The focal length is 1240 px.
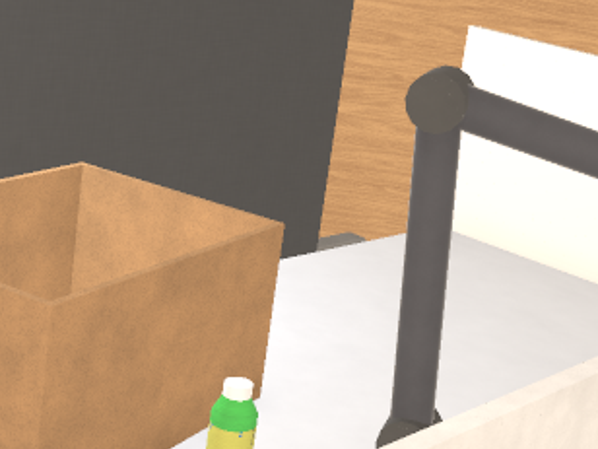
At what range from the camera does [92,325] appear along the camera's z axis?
1158mm

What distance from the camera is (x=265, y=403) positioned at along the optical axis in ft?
4.868

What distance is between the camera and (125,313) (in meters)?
1.200

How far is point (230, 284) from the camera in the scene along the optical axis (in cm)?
136.2

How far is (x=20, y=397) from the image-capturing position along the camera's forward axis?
3.727ft

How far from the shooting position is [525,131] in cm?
109.8
